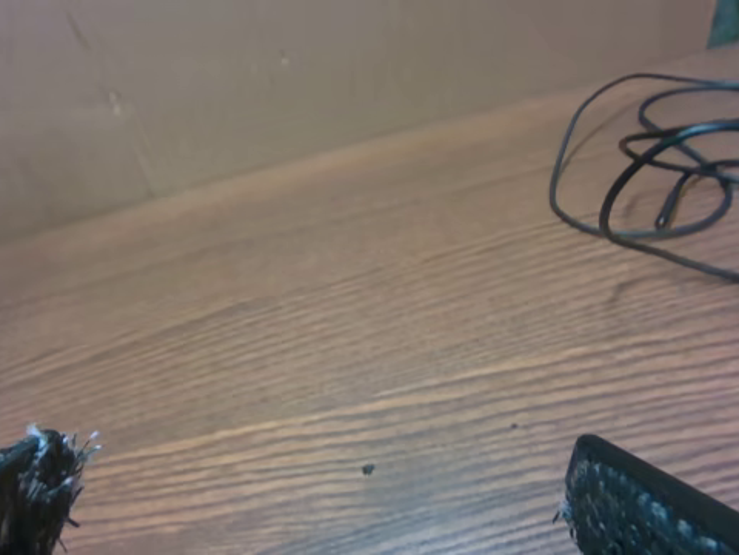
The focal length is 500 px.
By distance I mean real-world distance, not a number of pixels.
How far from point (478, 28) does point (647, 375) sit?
0.428 metres

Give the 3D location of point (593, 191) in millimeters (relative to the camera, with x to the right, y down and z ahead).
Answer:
(177, -68, 412)

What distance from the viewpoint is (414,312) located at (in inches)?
13.31

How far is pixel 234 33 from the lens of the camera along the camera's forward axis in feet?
1.668

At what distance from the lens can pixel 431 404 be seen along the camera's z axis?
276mm

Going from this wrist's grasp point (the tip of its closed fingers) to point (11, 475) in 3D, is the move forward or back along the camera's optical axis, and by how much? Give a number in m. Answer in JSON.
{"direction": "back", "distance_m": 0.023}

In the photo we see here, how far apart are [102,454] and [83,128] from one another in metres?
0.401

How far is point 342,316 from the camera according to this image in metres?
0.347

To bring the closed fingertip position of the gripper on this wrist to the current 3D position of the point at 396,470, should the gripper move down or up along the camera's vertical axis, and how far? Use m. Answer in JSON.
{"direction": "down", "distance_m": 0.061}

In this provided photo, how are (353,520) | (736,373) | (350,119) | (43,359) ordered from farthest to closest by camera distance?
1. (350,119)
2. (43,359)
3. (736,373)
4. (353,520)

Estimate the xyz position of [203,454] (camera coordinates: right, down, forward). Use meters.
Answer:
(-0.094, 0.100, 0.275)

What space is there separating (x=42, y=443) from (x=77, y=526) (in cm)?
22.3

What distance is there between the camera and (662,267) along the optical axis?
0.329 m

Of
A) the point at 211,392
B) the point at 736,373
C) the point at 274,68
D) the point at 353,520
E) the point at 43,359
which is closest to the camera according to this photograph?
the point at 353,520

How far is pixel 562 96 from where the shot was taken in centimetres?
58.1

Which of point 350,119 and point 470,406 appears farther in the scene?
point 350,119

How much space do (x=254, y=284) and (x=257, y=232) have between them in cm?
8.5

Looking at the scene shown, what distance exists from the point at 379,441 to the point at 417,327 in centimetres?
8.6

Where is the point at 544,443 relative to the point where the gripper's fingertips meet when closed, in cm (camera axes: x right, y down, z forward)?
(9.2, 4.5, 15.2)

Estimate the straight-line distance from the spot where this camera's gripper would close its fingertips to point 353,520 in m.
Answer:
0.158

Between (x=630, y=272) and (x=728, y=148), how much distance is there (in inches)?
7.27

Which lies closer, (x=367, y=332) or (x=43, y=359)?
(x=367, y=332)

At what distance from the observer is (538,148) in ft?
1.609

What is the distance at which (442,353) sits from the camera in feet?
0.996

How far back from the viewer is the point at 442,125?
0.582 metres

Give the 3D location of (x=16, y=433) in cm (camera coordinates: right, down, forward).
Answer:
(-23.6, 10.5, 31.3)

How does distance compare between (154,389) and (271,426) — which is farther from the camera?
(154,389)
